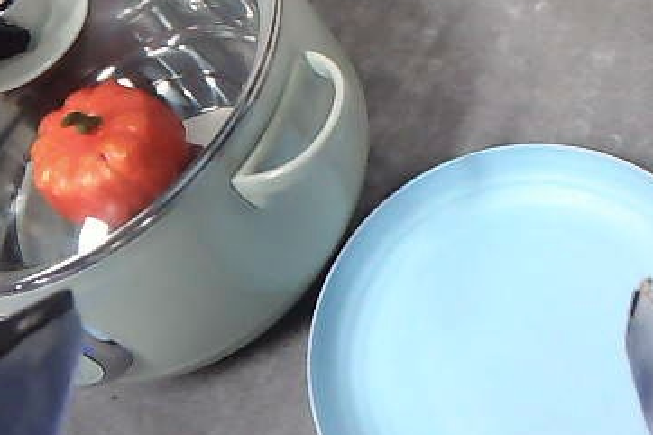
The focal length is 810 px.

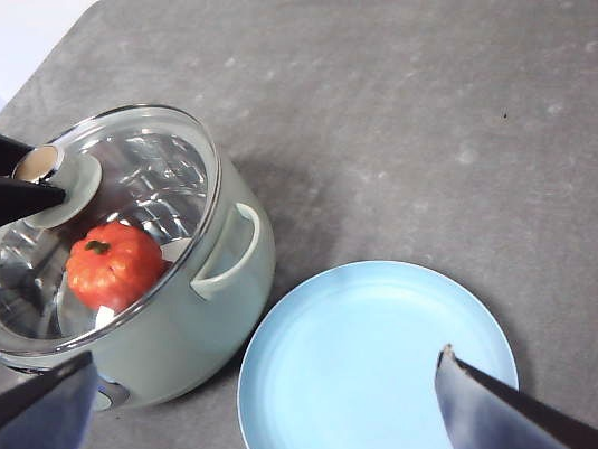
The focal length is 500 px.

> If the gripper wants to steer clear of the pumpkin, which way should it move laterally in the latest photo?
right
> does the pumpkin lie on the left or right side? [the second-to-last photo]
left
